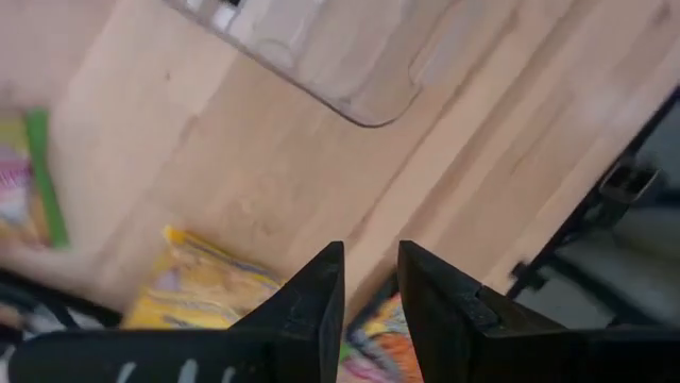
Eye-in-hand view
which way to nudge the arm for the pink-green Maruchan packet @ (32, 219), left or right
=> left
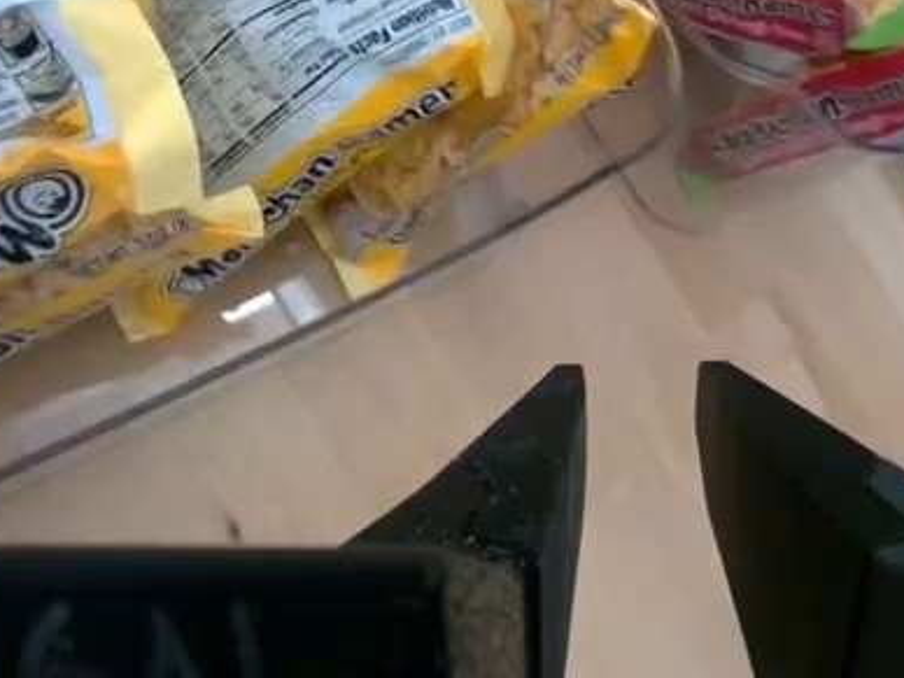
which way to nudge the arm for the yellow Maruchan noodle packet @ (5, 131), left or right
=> left
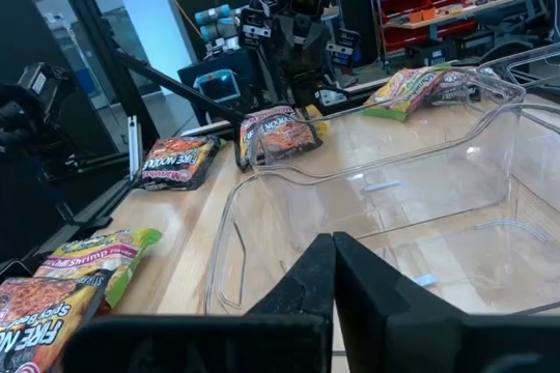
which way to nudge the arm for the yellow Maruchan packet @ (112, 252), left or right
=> left
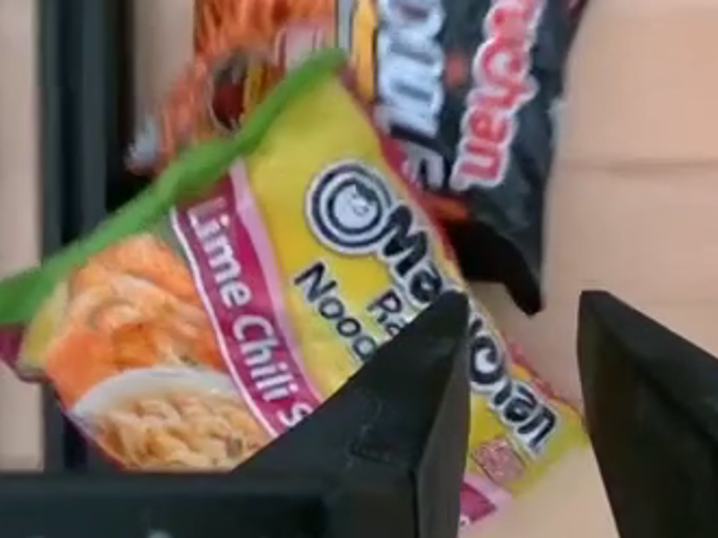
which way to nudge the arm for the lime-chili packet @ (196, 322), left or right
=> left
